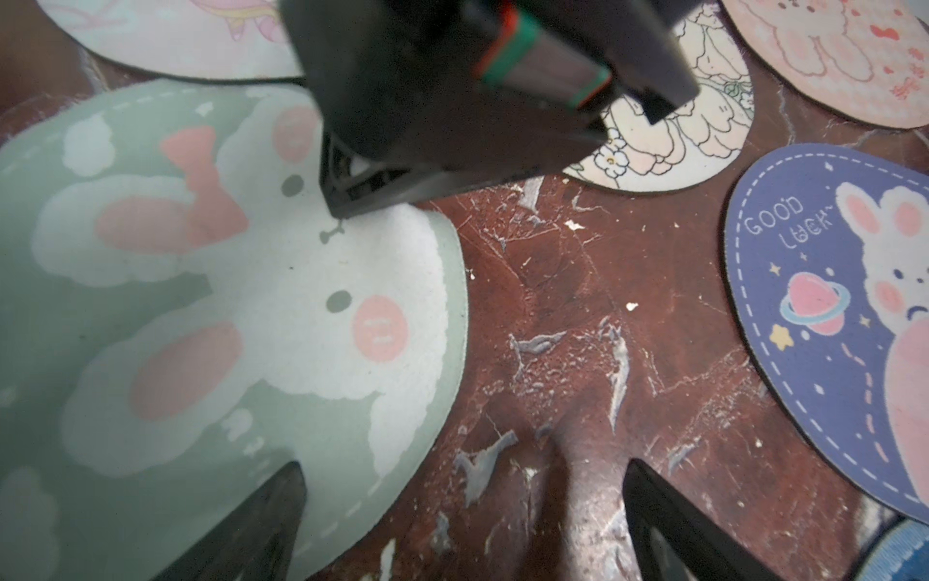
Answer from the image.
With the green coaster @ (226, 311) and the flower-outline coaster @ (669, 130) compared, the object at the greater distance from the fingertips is the flower-outline coaster.
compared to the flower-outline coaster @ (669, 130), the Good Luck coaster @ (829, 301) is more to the right in this shot.
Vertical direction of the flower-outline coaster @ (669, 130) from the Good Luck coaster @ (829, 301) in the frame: up
